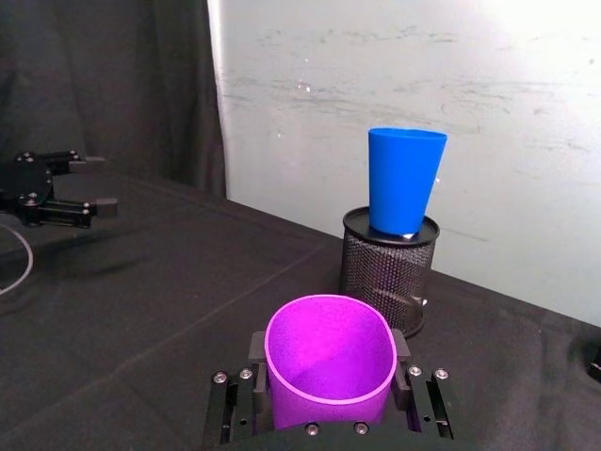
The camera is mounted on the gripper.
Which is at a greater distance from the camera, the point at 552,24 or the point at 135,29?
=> point at 135,29
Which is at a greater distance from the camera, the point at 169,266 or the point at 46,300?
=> point at 169,266
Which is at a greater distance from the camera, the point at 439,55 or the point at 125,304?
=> point at 439,55
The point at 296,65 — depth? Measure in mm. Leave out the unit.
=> 841
